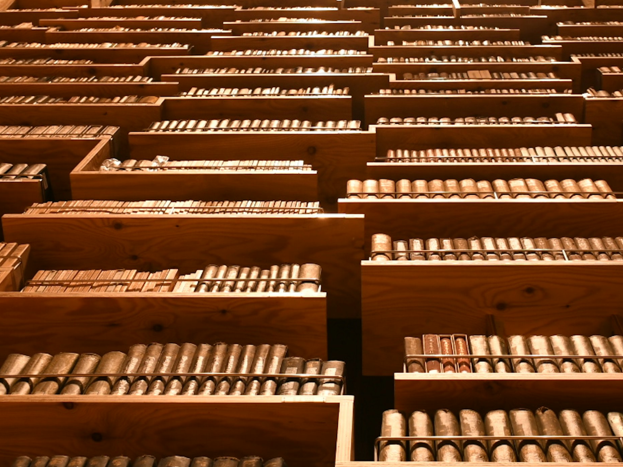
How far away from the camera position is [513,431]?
261 centimetres

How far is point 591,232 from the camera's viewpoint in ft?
12.6

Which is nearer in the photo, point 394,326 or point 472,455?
point 472,455

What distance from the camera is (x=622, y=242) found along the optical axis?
3627 mm

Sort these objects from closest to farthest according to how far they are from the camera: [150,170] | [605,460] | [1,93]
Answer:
[605,460], [150,170], [1,93]

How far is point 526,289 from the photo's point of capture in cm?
340

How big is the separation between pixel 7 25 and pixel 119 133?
131 inches

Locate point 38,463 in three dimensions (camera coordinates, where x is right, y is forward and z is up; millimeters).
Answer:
(-826, 2692, -698)

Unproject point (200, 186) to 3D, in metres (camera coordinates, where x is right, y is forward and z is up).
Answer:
(-0.56, 4.32, 0.24)

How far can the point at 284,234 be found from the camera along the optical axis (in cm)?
380

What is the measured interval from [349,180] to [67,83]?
2395mm

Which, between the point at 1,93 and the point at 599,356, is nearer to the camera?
the point at 599,356

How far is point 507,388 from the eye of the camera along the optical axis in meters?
2.74

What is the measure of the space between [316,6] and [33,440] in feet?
19.5

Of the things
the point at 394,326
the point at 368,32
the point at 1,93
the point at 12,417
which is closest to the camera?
the point at 12,417

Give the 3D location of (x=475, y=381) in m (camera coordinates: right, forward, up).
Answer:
(0.53, 2.74, -0.48)

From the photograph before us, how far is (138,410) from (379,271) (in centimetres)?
110

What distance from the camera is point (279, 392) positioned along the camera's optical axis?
116 inches

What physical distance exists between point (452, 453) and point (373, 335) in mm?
1071

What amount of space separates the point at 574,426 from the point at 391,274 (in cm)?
103

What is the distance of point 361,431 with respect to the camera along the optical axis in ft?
11.3

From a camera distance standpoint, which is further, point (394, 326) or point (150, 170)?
point (150, 170)

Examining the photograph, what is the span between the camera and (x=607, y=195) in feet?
13.0
